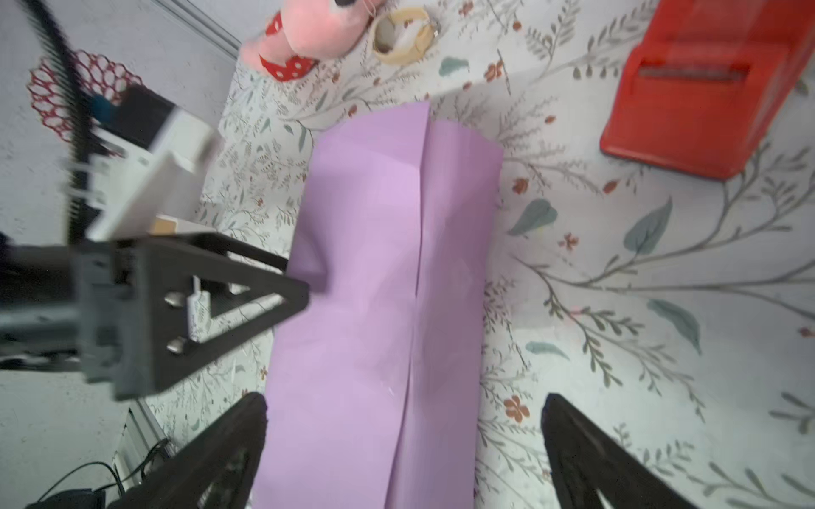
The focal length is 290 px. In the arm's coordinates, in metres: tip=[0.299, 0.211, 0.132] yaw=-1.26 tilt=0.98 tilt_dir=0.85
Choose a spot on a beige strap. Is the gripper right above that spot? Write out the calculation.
Beige strap: pixel (392, 55)
Where the gripper would land: (511, 380)
Offset right in the image ≈ -0.076 m
Offset up in the image ≈ 0.283 m
Image right, in the arm's axes = (cos(yaw), sin(yaw)) = (cos(-1.26), sin(-1.26)) = (0.306, -0.952)
Image up, in the arm's axes = (-sin(yaw), cos(yaw)) = (0.952, 0.306)
Move = offset right · image right + offset up · image up = -0.076 · (0.306, -0.952) + 0.283 · (0.952, 0.306) = (0.246, 0.159) m
New position = tip + move = (0.299, 0.211) + (0.246, 0.159) = (0.545, 0.370) m
Distance to move = √(0.246² + 0.159²) = 0.293 m
Lined up (within 0.02 m)? 0.293 ≥ 0.02, so no
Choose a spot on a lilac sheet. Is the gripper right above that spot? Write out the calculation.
Lilac sheet: pixel (372, 382)
Where the gripper would land: (511, 380)
Offset right in the image ≈ -0.047 m
Offset up in the image ≈ 0.003 m
Image right, in the arm's axes = (cos(yaw), sin(yaw)) = (cos(-1.26), sin(-1.26)) = (0.306, -0.952)
Image up, in the arm's axes = (-sin(yaw), cos(yaw)) = (0.952, 0.306)
Move = offset right · image right + offset up · image up = -0.047 · (0.306, -0.952) + 0.003 · (0.952, 0.306) = (-0.012, 0.046) m
New position = tip + move = (0.299, 0.211) + (-0.012, 0.046) = (0.287, 0.257) m
Distance to move = √((-0.012)² + 0.046²) = 0.048 m
Lined up (within 0.02 m)? 0.048 ≥ 0.02, so no
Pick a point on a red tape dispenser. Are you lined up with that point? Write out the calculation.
Red tape dispenser: pixel (711, 71)
Where the gripper would land: (511, 380)
Offset right in the image ≈ 0.106 m
Offset up in the image ≈ 0.107 m
Image right, in the arm's axes = (cos(yaw), sin(yaw)) = (cos(-1.26), sin(-1.26)) = (0.306, -0.952)
Image up, in the arm's axes = (-sin(yaw), cos(yaw)) = (0.952, 0.306)
Move = offset right · image right + offset up · image up = 0.106 · (0.306, -0.952) + 0.107 · (0.952, 0.306) = (0.134, -0.068) m
New position = tip + move = (0.299, 0.211) + (0.134, -0.068) = (0.433, 0.143) m
Distance to move = √(0.134² + (-0.068)²) = 0.150 m
Lined up (within 0.02 m)? 0.150 ≥ 0.02, so no
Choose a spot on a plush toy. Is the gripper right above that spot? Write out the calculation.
Plush toy: pixel (315, 30)
Where the gripper would land: (511, 380)
Offset right in the image ≈ -0.152 m
Offset up in the image ≈ 0.331 m
Image right, in the arm's axes = (cos(yaw), sin(yaw)) = (cos(-1.26), sin(-1.26)) = (0.306, -0.952)
Image up, in the arm's axes = (-sin(yaw), cos(yaw)) = (0.952, 0.306)
Move = offset right · image right + offset up · image up = -0.152 · (0.306, -0.952) + 0.331 · (0.952, 0.306) = (0.269, 0.246) m
New position = tip + move = (0.299, 0.211) + (0.269, 0.246) = (0.568, 0.457) m
Distance to move = √(0.269² + 0.246²) = 0.365 m
Lined up (within 0.02 m)? 0.365 ≥ 0.02, so no
